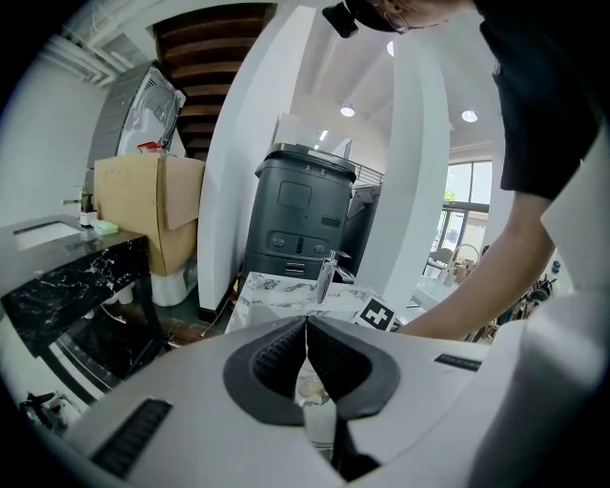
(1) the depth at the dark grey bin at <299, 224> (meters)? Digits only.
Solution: 0.732
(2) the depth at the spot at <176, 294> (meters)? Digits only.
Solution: 0.731
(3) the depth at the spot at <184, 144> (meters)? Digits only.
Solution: 1.601
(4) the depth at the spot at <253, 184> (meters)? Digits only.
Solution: 1.129
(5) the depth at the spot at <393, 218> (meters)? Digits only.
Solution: 0.576
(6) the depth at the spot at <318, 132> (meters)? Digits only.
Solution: 4.182
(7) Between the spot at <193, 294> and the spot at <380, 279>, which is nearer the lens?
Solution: spot at <380, 279>
